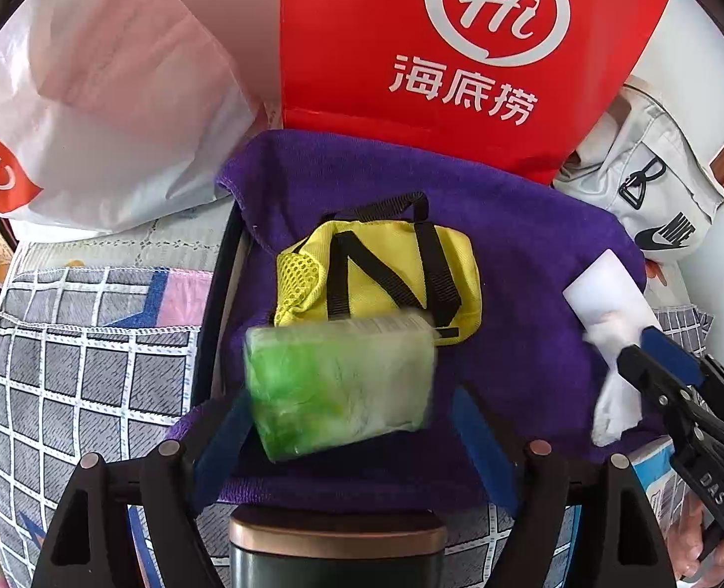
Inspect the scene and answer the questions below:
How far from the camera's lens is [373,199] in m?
0.199

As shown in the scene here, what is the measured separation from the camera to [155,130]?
114 millimetres

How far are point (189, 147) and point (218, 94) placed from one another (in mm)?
37

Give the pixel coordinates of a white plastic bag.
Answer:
(110,93)

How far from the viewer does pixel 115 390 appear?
0.128 m

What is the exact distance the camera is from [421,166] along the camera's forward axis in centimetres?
19.4

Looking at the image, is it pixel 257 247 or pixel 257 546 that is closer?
pixel 257 546

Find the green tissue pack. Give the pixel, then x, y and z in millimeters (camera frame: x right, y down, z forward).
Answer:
[341,382], at (-7, 31, 103)

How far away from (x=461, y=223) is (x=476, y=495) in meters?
0.174

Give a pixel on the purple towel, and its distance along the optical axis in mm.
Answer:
[533,277], 204 mm

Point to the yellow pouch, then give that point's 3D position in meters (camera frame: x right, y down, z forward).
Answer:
[384, 268], at (0.012, -0.013, 0.154)

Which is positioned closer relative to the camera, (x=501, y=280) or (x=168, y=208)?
(x=168, y=208)

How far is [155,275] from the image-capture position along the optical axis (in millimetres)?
159

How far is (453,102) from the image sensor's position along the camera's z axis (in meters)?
0.159

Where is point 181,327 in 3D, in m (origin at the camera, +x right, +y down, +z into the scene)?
(-0.102, 0.018, 0.151)

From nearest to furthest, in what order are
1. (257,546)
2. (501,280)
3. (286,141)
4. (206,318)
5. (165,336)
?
(257,546)
(206,318)
(165,336)
(286,141)
(501,280)

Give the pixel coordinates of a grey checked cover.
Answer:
[76, 357]

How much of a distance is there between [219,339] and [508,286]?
18.3 centimetres

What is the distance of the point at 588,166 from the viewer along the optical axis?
0.696 feet

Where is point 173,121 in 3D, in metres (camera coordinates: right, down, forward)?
(-0.098, -0.092, 0.120)

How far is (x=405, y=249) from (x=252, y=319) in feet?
0.284

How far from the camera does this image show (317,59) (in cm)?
13.7
